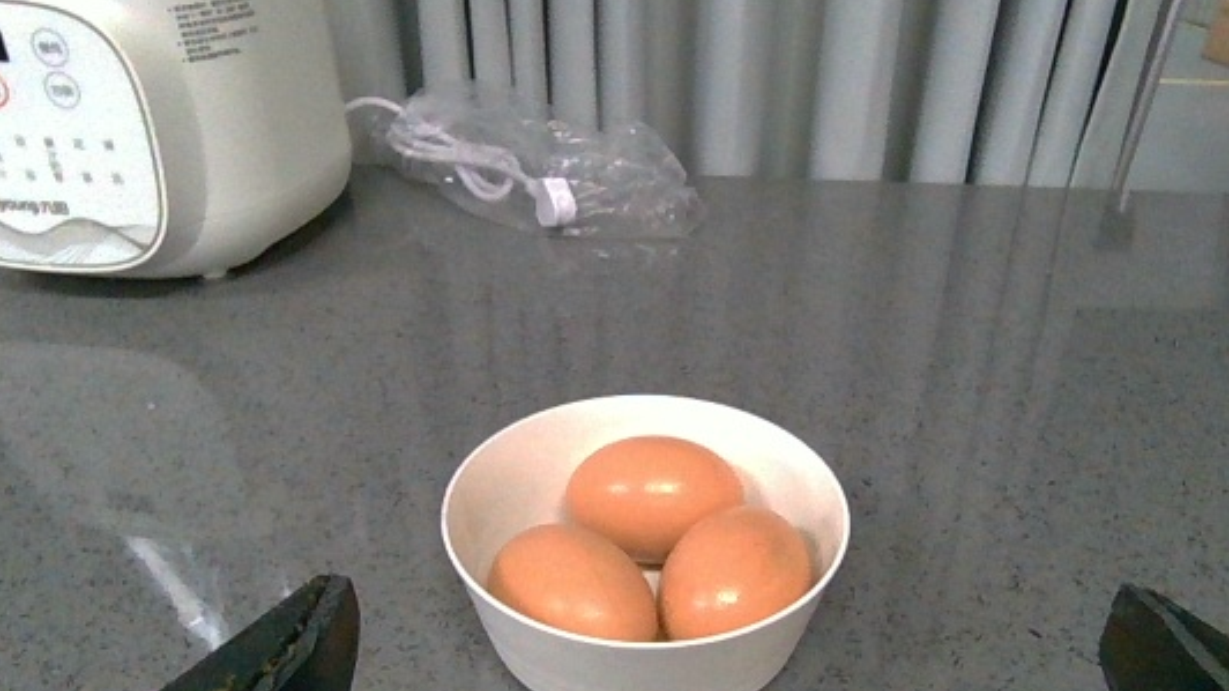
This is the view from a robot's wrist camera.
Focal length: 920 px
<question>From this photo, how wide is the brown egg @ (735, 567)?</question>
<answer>Something like 0.047 metres.</answer>
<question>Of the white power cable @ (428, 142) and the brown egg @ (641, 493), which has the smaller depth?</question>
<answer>The brown egg.</answer>
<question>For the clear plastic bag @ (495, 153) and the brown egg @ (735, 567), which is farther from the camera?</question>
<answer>the clear plastic bag</answer>
